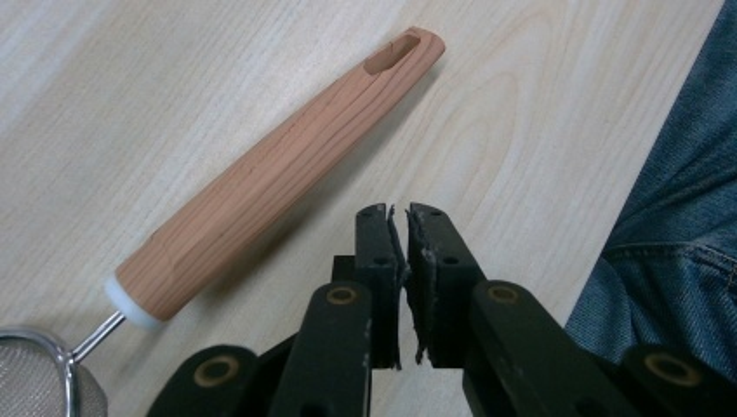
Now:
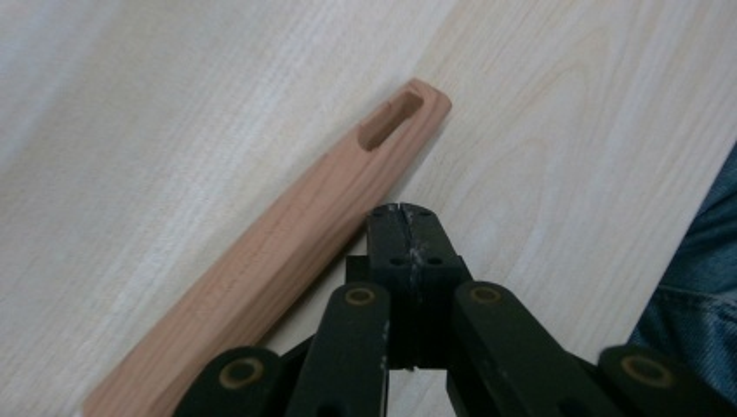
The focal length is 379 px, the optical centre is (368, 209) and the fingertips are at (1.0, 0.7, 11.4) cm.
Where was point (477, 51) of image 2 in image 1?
out of view
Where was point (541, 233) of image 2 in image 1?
[516, 154]
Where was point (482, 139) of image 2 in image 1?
[460, 72]
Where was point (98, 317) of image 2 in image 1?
[120, 217]
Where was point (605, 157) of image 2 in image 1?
[570, 89]
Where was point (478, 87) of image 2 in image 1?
[456, 28]
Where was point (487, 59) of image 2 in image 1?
[463, 6]
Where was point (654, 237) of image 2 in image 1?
[619, 160]
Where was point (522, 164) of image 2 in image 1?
[496, 93]
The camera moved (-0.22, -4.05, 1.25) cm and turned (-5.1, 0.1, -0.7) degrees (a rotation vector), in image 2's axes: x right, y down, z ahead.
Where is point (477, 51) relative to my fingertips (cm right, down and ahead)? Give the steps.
In image 1: out of view, so can't triangulate
Depth ≈ 12.2 cm
Right of the camera = (x − centre x) × depth / focal length = (477 − 368) × 12.2 / 379 = 3.5 cm
Down from the camera = (y − centre y) × depth / focal length = (51 − 209) × 12.2 / 379 = -5.1 cm
From the fingertips = (right, down, depth) − fingertips = (3.5, -5.1, 12.2) − (1.0, 0.7, 11.4) = (2.5, -5.8, 0.8) cm
Between the fingers? no
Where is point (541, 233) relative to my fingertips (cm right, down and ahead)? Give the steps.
In image 1: (516, 154)
Lens distortion: small
Without the rotation = (516, 154) rotated by (5.1, -0.1, 0.7) degrees = (519, 121)
Parallax in y = 121 − 233 = -112 px
Pixels from centre = 121 − 209 = -88 px
Depth = (focal length × move down − pixels from centre × move ahead) / parallax = (379 × (-4.05) − (-88) × 1.25) / (-112) = (-1534.95 − (-110)) / (-112) = -1424.95 / (-112) = 12.7 cm
Right of the camera = (x − centre x) × depth / focal length = (541 − 368) × 12.7 / 379 = 5.8 cm
Down from the camera = (y − centre y) × depth / focal length = (233 − 209) × 12.7 / 379 = 0.8 cm
From the fingertips = (right, down, depth) − fingertips = (5.8, 0.8, 12.7) − (1.0, 0.7, 11.4) = (4.8, 0.1, 1.3) cm
Between the fingers? maybe
